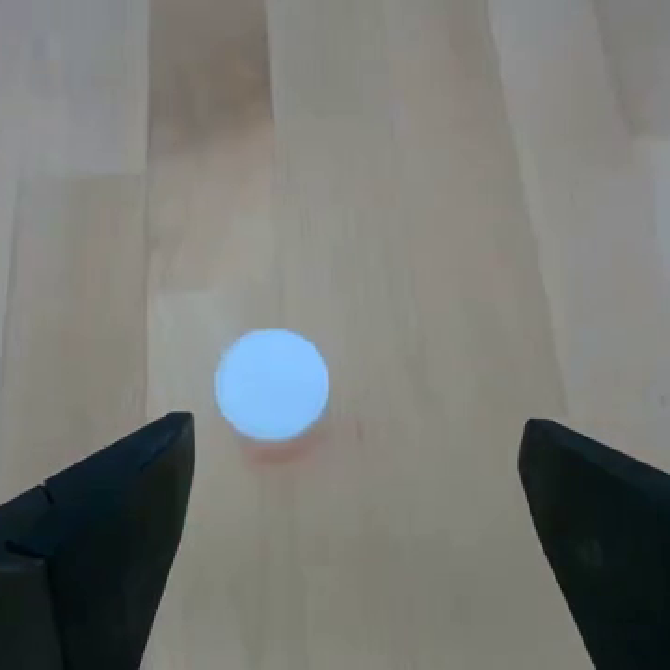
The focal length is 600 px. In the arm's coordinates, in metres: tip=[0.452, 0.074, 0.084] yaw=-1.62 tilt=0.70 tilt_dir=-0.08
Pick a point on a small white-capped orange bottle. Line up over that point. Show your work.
Small white-capped orange bottle: at (272, 388)
Going straight down, the gripper lands at: (329, 495)
Gap right in the picture ≈ -0.017 m
Gap up in the picture ≈ 0.017 m
Picture right, in the arm's axes = (cos(yaw), sin(yaw)) = (cos(-1.62), sin(-1.62)) = (-0.049, -0.999)
Picture up, in the arm's axes = (-sin(yaw), cos(yaw)) = (0.999, -0.049)
Move = gap right × picture right + gap up × picture up = -0.017 × (-0.049, -0.999) + 0.017 × (0.999, -0.049) = (0.018, 0.016) m
Goal = tip + move = (0.452, 0.074) + (0.018, 0.016) = (0.470, 0.090) m
Length of the move = √(0.018² + 0.016²) = 0.024 m
Already lined up (within 0.02 m)? 0.024 ≥ 0.02, so no
